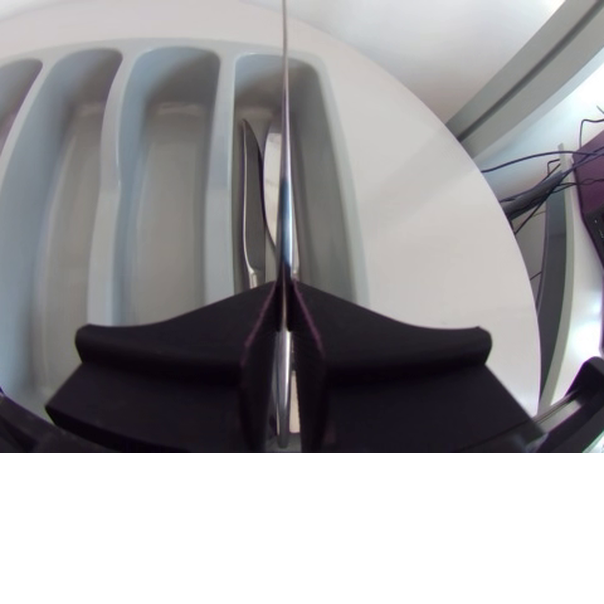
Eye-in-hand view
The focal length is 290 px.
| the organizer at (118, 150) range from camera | 13.1 cm |
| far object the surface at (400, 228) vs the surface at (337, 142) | the surface at (400, 228) |
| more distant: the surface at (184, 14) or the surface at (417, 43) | the surface at (417, 43) |
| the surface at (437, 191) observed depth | 25.2 cm |
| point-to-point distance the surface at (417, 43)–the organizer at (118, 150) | 50.5 cm |
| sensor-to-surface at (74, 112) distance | 15.4 cm |
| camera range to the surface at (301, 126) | 18.5 cm |
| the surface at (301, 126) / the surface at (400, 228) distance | 11.2 cm |
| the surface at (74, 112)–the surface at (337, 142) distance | 19.7 cm |
